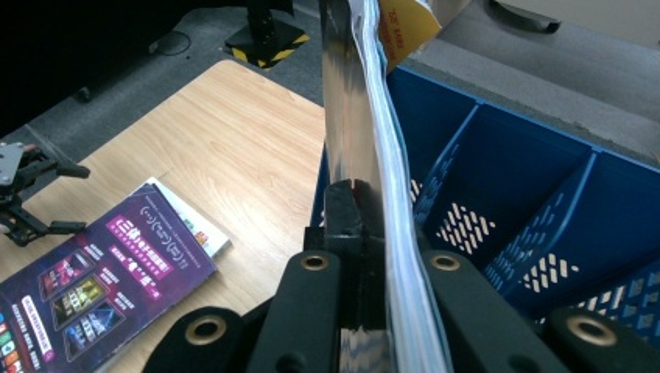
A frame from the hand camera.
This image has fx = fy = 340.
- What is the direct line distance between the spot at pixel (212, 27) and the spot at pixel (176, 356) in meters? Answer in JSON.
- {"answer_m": 2.104}
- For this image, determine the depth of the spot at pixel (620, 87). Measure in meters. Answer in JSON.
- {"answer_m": 1.441}
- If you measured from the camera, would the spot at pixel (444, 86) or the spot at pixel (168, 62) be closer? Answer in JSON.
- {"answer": "spot at pixel (444, 86)"}
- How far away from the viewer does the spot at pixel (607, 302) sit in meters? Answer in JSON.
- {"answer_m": 0.281}
